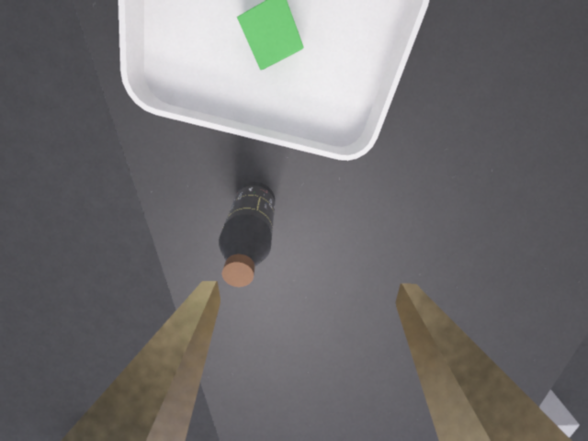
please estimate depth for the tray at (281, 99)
about 35.5 cm
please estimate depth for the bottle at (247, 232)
about 29.7 cm
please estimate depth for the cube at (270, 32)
about 27.9 cm
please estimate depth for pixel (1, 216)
about 114.6 cm
